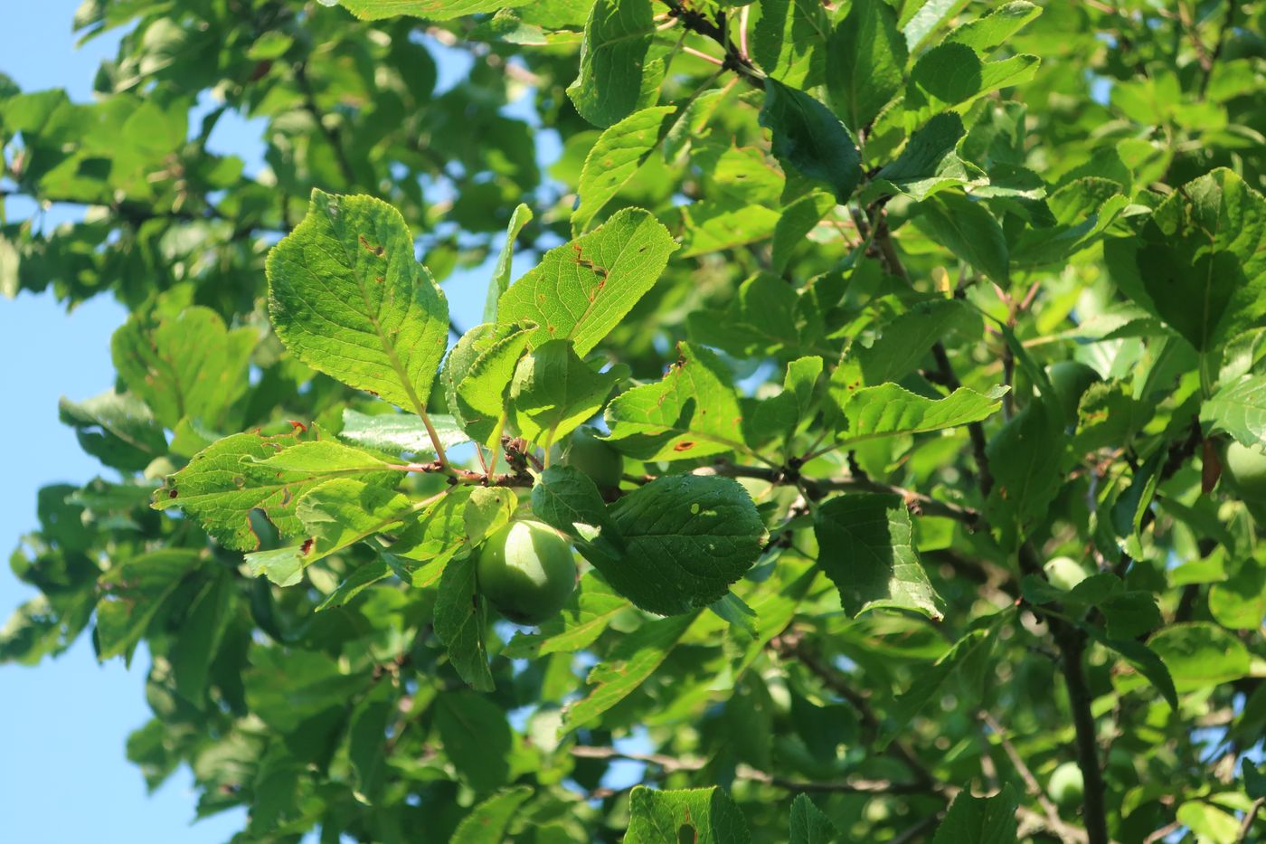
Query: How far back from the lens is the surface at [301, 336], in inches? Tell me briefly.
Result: 19.2 inches or so.
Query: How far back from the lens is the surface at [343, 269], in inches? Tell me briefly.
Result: 19.1 inches or so.
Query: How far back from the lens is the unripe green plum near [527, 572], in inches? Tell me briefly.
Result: 18.9 inches or so.
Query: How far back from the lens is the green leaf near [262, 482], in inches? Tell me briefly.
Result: 19.5 inches or so.
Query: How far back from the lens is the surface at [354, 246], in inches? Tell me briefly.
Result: 19.1 inches or so.
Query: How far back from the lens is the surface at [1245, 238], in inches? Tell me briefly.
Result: 22.0 inches or so.
